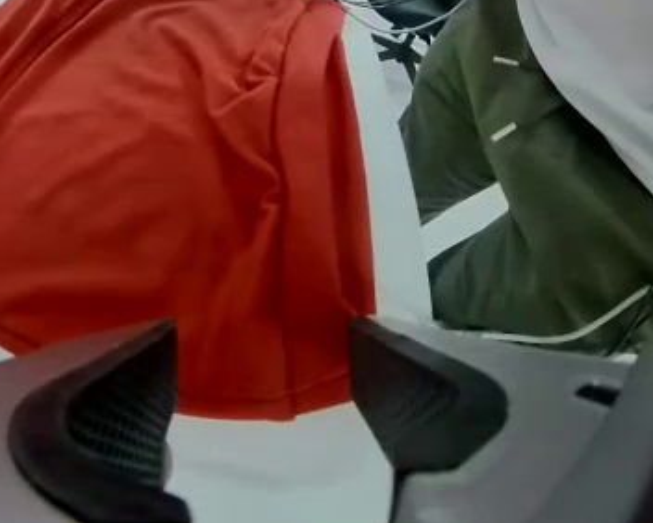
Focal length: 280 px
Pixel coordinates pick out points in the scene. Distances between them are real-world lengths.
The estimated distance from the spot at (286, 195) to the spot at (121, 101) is 140 mm.
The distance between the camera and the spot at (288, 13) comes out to 184 mm.
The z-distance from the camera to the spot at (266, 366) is 128 mm.
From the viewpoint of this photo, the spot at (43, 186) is 109 mm away.
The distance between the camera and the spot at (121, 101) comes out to 138 mm.
